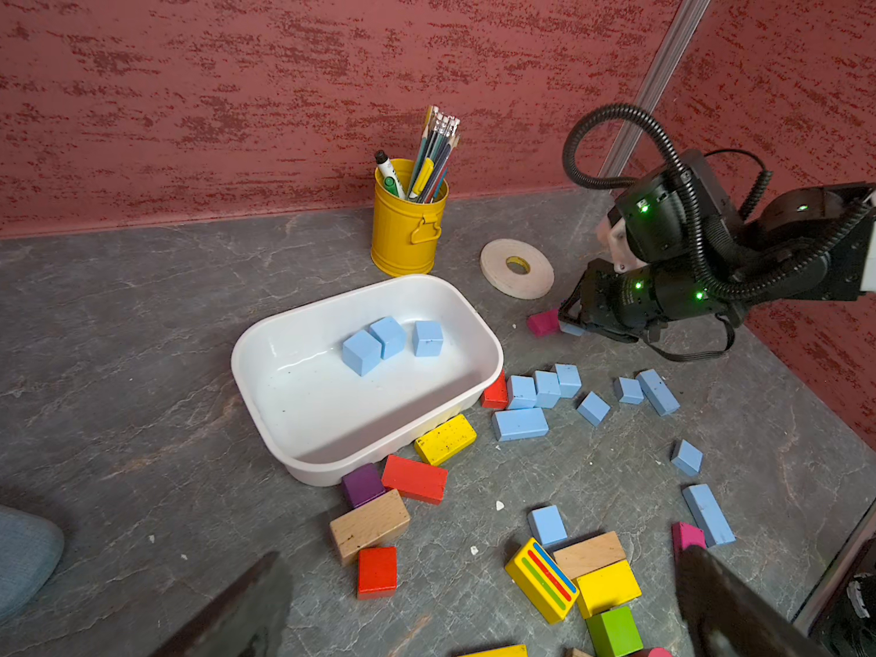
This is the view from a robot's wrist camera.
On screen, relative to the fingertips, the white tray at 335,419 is higher.
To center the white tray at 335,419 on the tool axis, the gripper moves 151mm left and 156mm down.
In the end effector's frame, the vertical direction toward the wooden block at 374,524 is down.
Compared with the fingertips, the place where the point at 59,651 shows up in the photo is lower.
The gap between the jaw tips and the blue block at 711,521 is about 444mm.
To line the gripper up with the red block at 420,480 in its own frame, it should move 60mm left and 189mm down.
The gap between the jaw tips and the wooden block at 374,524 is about 265mm.
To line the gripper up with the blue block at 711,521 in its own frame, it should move 253mm right and 272mm down.
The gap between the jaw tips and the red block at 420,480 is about 295mm.
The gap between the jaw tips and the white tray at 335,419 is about 341mm.
